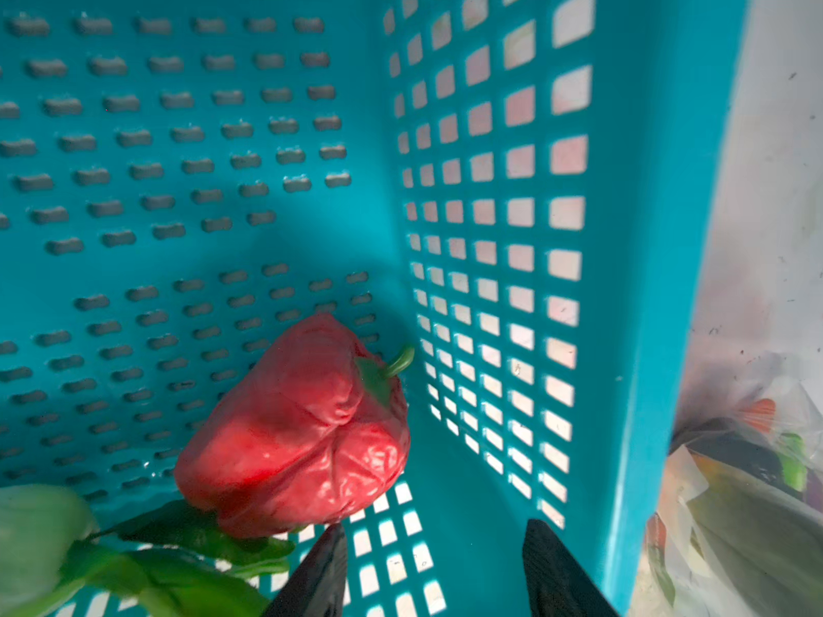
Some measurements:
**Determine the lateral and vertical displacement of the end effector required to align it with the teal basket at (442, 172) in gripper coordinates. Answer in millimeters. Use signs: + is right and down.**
[4, -82]

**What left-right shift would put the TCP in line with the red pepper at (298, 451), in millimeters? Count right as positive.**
-43

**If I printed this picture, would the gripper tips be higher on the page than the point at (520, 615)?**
yes

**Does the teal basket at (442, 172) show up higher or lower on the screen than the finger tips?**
higher

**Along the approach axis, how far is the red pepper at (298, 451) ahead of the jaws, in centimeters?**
2.4

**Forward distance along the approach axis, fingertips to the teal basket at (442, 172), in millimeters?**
58

